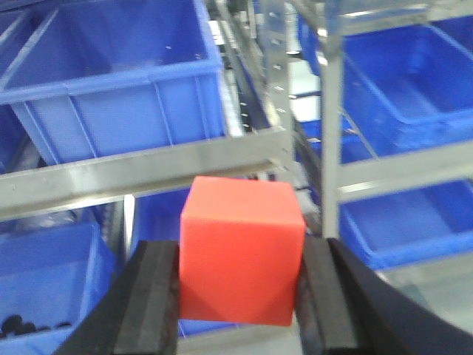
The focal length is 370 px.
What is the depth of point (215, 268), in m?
0.102
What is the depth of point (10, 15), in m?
0.907
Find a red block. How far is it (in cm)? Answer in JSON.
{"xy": [240, 252], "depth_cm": 10.1}
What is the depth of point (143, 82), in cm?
58.3
